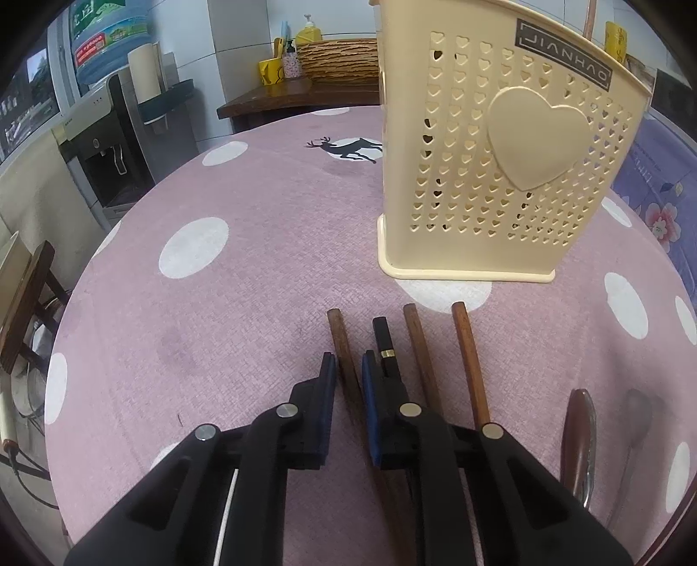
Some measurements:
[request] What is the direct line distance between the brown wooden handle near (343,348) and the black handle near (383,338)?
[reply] 0.8 inches.
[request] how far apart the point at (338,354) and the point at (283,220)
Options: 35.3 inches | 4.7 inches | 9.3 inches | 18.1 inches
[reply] 4.7 inches
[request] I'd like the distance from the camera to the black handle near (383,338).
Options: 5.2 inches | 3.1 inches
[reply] 5.2 inches
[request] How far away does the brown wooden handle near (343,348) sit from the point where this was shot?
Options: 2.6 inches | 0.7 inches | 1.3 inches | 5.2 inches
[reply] 5.2 inches
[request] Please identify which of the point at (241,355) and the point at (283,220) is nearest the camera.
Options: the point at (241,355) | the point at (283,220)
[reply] the point at (241,355)
